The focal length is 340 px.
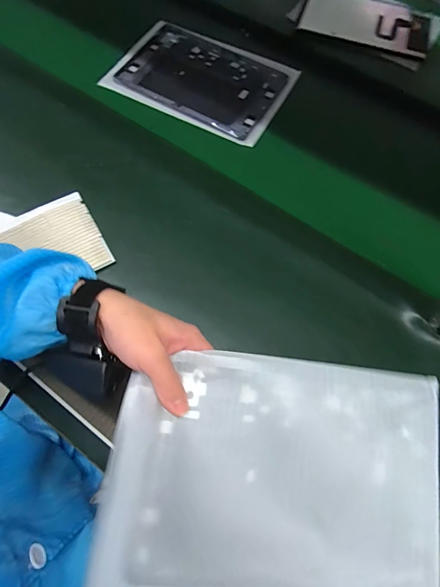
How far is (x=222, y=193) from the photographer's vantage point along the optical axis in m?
0.48

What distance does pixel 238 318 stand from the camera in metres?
0.44

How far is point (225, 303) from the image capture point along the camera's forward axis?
0.44 m

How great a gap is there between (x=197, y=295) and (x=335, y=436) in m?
0.23

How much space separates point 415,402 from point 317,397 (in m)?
0.10

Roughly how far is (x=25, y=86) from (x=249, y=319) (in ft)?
2.12

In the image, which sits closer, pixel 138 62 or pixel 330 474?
pixel 330 474

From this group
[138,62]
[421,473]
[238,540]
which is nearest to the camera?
[238,540]

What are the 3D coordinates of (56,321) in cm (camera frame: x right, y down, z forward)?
(-13.9, 2.4, 28.8)

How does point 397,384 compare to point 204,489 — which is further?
point 397,384

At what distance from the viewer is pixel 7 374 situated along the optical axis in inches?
14.16

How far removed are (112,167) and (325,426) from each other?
457 millimetres

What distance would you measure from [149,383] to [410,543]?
25.9cm

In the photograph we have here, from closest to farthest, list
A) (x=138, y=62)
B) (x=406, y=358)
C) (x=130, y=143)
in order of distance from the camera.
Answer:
1. (x=406, y=358)
2. (x=130, y=143)
3. (x=138, y=62)

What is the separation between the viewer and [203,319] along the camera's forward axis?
1.437 feet

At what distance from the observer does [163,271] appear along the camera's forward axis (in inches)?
17.65

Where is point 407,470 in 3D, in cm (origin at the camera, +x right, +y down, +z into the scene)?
(16.5, 15.6, 29.7)

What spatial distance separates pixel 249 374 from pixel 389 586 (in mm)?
204

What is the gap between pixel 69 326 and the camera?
0.941ft

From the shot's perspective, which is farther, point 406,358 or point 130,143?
point 130,143

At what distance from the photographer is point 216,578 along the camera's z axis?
0.853 ft

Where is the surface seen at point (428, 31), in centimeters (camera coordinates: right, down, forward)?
(40.2, -50.5, 65.0)

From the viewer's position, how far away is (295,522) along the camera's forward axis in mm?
280
